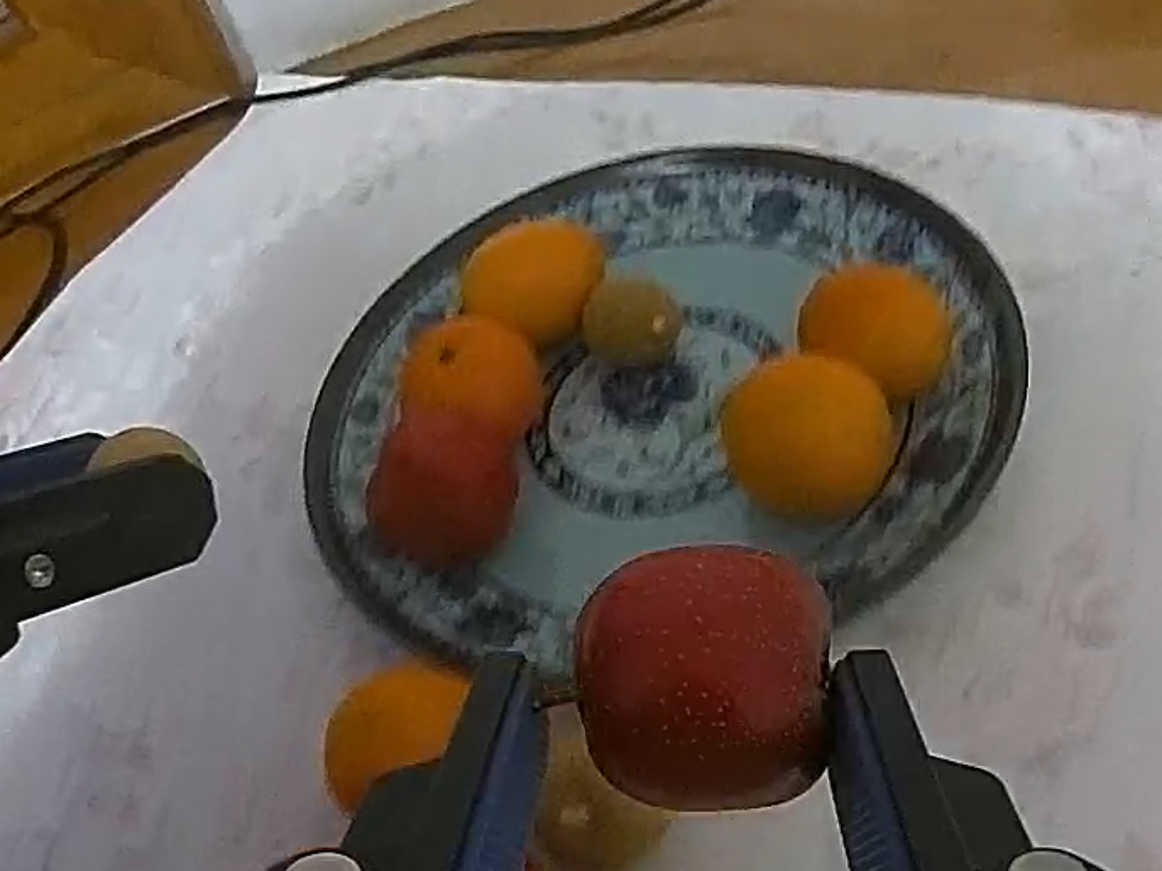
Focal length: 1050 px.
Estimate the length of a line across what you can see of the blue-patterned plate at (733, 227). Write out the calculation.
True span ≈ 17.4 cm
Edge pixels: (306, 483), (1023, 324)
Span in the image = √((1023 - 306)² + (483 - 324)²) = 734 px
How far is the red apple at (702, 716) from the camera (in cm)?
12.0
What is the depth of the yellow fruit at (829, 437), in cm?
21.7
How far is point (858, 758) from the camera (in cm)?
10.0
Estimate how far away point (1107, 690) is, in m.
0.187
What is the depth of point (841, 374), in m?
0.210
